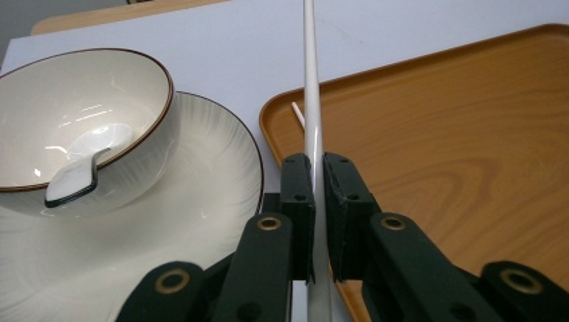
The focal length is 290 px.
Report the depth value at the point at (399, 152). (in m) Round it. 0.23 m
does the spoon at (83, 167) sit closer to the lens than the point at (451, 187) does Yes
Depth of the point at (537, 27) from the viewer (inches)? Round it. 13 in
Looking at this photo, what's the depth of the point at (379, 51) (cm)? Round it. 31 cm
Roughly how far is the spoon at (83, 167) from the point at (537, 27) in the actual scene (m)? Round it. 0.44 m
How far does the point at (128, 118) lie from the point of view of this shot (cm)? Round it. 21 cm
